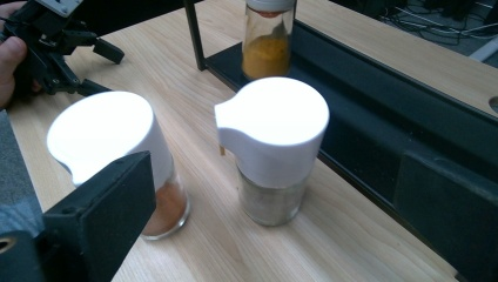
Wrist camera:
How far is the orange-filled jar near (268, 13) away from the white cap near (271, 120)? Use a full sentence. Taking depth into account, the orange-filled jar near (268, 13) and the white cap near (271, 120) are 0.172 meters apart.
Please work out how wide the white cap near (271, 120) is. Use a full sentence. To grasp the white cap near (271, 120), the gripper must open about 0.065 meters.
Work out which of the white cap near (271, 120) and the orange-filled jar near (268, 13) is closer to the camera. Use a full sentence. Comparing the white cap near (271, 120) and the orange-filled jar near (268, 13), the smaller distance from the camera belongs to the white cap.
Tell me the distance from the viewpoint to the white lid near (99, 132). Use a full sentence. Looking through the camera, the white lid near (99, 132) is about 0.146 meters away.
